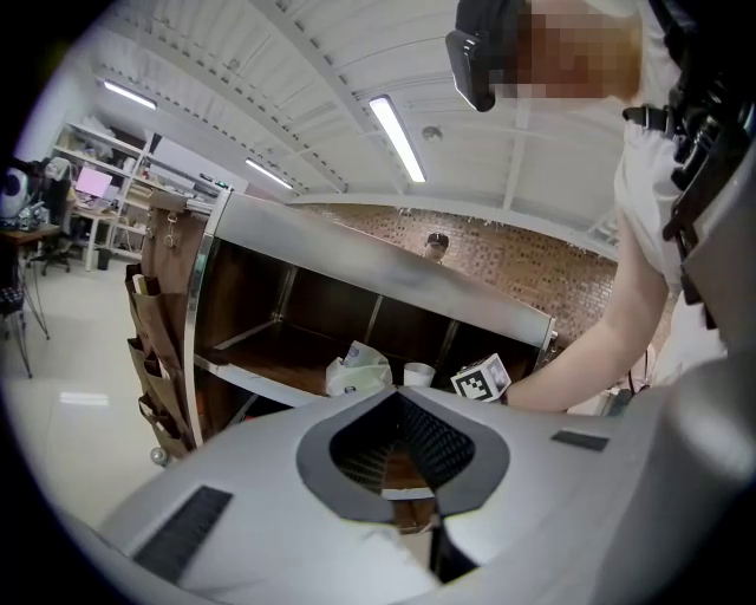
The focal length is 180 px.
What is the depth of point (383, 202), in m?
2.72
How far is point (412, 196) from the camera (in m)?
2.54
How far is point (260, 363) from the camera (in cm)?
32.3
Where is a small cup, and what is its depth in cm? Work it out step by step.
Position in the image: (418, 375)
Edge pixels: (404, 374), (434, 374)
Span in the image = 434 - 404 = 30 px
True span ≈ 7.1 cm
Distance = focal length · true span / span in the image = 180 · 7.1 / 30 = 42.6 cm
